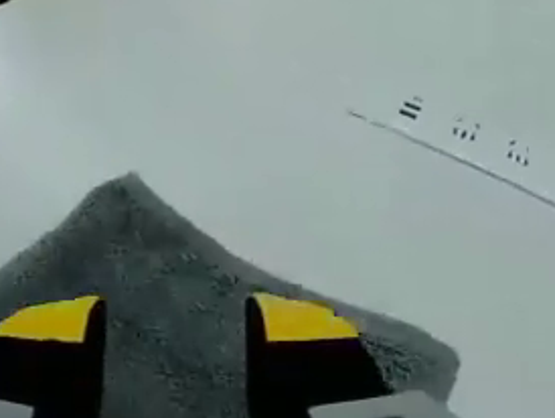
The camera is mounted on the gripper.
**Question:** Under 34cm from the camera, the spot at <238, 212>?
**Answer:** yes

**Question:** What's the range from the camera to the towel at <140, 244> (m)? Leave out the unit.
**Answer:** 0.196

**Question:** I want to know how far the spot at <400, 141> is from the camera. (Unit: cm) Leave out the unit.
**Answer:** 25.8

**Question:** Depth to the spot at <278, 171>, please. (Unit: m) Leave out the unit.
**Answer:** 0.238

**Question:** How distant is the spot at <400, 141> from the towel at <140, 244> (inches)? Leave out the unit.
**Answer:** 6.5

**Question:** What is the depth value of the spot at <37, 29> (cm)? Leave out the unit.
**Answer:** 36.0

